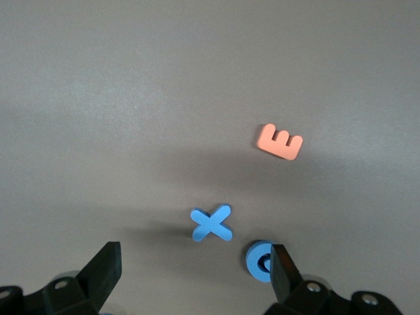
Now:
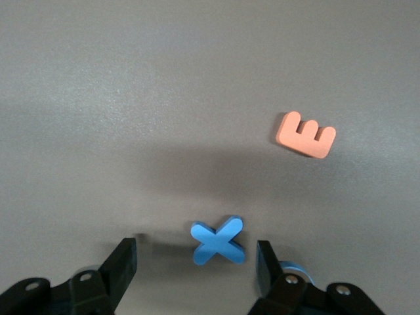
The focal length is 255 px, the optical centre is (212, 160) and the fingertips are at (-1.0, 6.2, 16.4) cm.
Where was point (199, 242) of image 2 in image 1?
[197, 224]
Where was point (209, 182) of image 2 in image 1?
[205, 177]
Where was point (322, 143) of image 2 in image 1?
[292, 148]
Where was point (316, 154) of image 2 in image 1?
[287, 156]
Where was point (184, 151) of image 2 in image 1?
[185, 153]
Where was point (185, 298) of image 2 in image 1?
[185, 267]
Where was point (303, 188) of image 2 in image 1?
[278, 182]
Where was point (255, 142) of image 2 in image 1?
[241, 146]
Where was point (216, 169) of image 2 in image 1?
[210, 167]
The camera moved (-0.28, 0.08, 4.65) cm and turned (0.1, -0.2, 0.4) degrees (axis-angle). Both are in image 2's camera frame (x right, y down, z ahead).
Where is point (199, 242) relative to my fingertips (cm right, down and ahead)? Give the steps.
Match in image 1: (197, 224)
Lens distortion: small
With the camera's turn undone = (197, 224) rotated by (-0.1, 0.2, -0.4) degrees = (198, 225)
Disparity in y = 225 - 242 = -17 px
Pixels from centre = 225 - 160 = 65 px
Depth = (focal length * move down - pixels from centre * move ahead) / disparity = (255 * 0.08 - 65 * 4.65) / (-17) = (20.4 - 302.25) / (-17) = -281.85 / (-17) = 16.6 cm
Right of the camera = (x - centre x) * depth / focal length = (199 - 212) * 16.6 / 255 = -0.8 cm
Down from the camera = (y - centre y) * depth / focal length = (242 - 160) * 16.6 / 255 = 5.3 cm
From the fingertips = (right, down, depth) - fingertips = (-0.8, 5.3, 16.6) - (-1.0, 6.2, 16.4) = (0.2, -0.9, 0.2) cm
Between the fingers? yes
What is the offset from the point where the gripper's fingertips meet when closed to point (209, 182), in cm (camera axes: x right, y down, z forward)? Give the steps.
Match in image 1: (205, 177)
Lens distortion: small
With the camera's turn undone = (205, 177) rotated by (-0.1, 0.2, -0.4) degrees = (206, 177)
Disparity in y = 177 - 182 = -5 px, too small to triangulate
Depth by eye ~ 15.9 cm
Right of the camera = (x - centre x) * depth / focal length = (209 - 212) * 15.9 / 255 = -0.2 cm
Down from the camera = (y - centre y) * depth / focal length = (182 - 160) * 15.9 / 255 = 1.4 cm
From the fingertips = (right, down, depth) - fingertips = (-0.2, 1.4, 15.9) - (-1.0, 6.2, 16.4) = (0.8, -4.8, -0.5) cm
Between the fingers? no
